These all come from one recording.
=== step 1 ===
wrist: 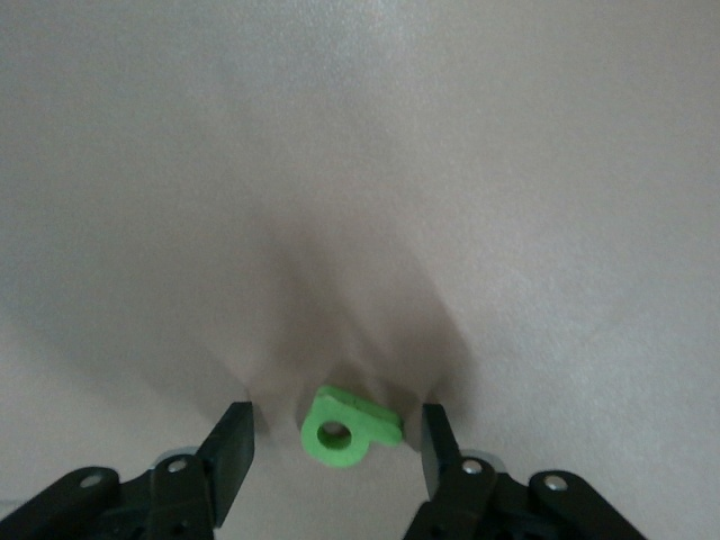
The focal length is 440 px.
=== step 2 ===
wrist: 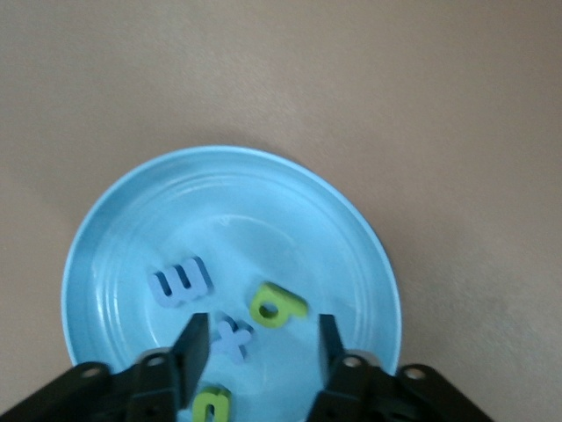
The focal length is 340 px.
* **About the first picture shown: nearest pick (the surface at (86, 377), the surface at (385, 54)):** the surface at (385, 54)
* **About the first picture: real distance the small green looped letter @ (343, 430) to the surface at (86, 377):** 94 mm
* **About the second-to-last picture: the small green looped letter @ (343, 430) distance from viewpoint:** 151 mm
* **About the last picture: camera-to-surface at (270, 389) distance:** 213 mm
